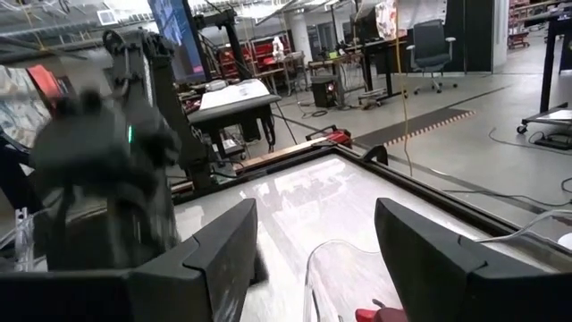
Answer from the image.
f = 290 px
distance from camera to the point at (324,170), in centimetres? Maybe 73.6 cm.
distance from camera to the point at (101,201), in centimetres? Maybe 18.6 cm.
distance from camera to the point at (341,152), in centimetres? Maybe 80.1 cm.
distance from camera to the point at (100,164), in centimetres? Maybe 18.9 cm.
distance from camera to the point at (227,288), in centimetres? Maybe 7.2 cm.
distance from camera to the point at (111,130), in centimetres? Maybe 20.0 cm.
